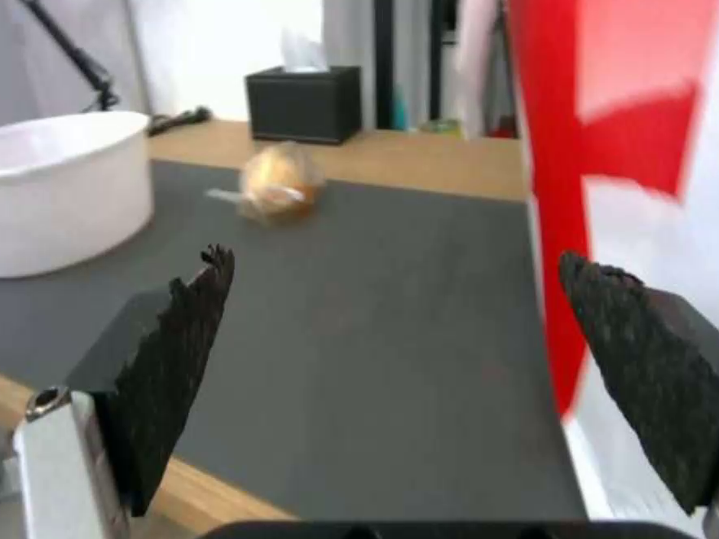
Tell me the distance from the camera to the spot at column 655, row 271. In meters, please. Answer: 0.167 metres
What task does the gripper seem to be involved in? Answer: It seems to be getting ready to pick up something from the table, perhaps the wrapped round item.
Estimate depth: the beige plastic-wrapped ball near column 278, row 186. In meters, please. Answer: 0.484 metres
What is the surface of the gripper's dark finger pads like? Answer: Rough and ragged
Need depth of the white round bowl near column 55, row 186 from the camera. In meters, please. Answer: 0.395 metres
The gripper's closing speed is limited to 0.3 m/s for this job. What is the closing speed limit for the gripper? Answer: 0.3 m/s
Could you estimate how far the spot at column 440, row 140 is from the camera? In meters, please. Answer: 0.750 metres
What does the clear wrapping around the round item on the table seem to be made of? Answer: It seems to be made of thin, clear plastic.
